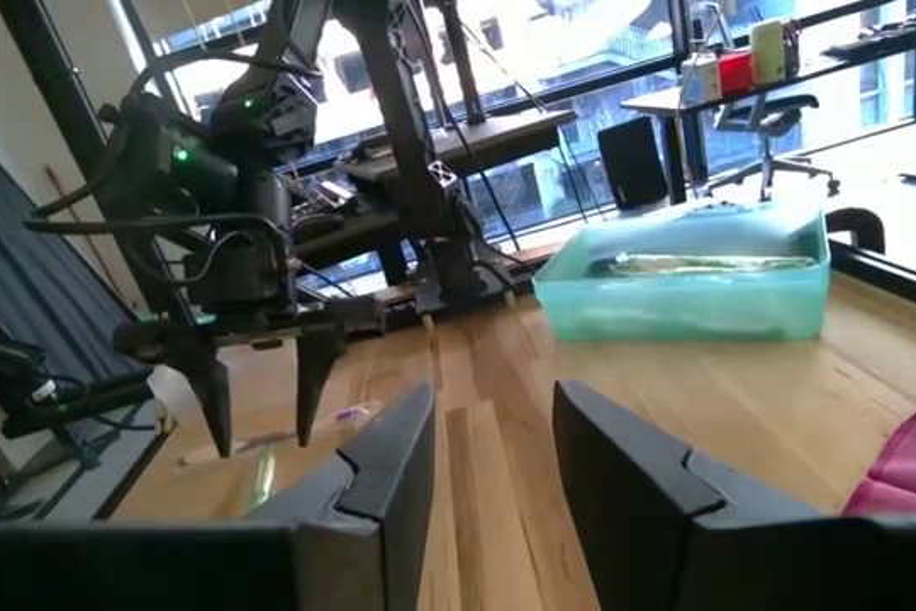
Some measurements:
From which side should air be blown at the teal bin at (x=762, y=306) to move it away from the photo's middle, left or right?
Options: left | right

left

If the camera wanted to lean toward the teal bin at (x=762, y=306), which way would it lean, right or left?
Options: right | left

right

